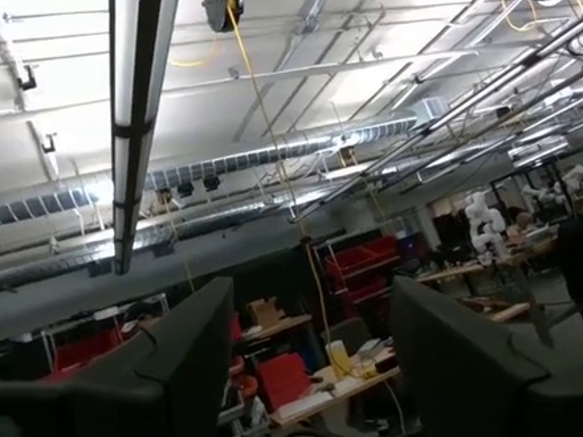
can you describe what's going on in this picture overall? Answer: it's a tilted view of an indoor workshop or lab, with a white ceiling full of pipes, ducts and lights taking up the top half. below are cluttered wooden tables, some red containers and a white robot arm off to the right. two dark gripper fingers poke in at the bottom.
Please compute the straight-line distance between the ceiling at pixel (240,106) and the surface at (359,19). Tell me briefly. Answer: Straight line: 1.21 m.
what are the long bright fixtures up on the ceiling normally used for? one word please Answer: lighting
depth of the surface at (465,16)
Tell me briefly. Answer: It's about 3.83 m away.
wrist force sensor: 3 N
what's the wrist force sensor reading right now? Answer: the wrist force sensor reads 3 N.
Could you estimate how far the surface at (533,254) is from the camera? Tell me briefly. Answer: The camera is 3.56 m from the surface at (533,254).
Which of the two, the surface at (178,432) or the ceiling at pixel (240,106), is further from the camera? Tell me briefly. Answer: I'd go with the ceiling at pixel (240,106).
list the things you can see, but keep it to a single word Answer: tables
